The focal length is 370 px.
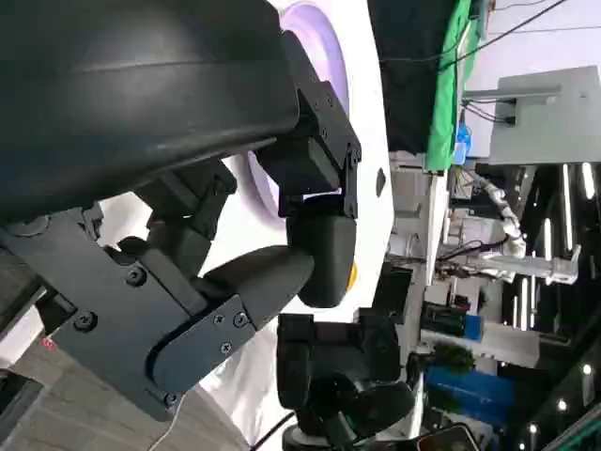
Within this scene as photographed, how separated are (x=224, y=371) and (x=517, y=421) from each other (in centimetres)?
505.1

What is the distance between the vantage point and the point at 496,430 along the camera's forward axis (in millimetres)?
4221

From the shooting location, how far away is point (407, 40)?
0.81 meters

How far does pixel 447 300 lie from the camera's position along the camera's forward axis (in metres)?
4.53

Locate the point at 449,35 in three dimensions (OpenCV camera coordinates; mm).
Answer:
(305, -408, 776)

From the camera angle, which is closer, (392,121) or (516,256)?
(392,121)

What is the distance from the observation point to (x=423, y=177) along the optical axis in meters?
1.16

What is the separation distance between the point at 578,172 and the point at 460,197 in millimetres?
2287

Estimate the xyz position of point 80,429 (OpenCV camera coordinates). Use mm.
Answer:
(-634, 574, 1030)

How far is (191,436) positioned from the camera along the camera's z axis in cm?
142.4

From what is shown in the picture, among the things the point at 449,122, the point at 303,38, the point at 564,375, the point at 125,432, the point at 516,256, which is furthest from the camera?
the point at 564,375

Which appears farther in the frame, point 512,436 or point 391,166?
point 512,436

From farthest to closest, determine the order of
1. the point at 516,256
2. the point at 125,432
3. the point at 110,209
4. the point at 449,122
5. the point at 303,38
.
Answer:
the point at 516,256
the point at 125,432
the point at 449,122
the point at 303,38
the point at 110,209

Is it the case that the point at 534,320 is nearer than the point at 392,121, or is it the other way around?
the point at 392,121

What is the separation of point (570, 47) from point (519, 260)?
1.17 meters

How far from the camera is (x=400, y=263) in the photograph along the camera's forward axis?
2.59m

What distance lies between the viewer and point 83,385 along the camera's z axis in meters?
1.02

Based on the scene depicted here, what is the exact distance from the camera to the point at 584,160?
1.22 meters

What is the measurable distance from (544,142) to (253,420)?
4.600ft

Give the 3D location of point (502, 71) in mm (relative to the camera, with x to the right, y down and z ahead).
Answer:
(1084, -856, 2012)

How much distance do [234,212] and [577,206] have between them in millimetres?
4730

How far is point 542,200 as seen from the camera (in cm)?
441.0

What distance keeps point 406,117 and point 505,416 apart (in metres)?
4.58
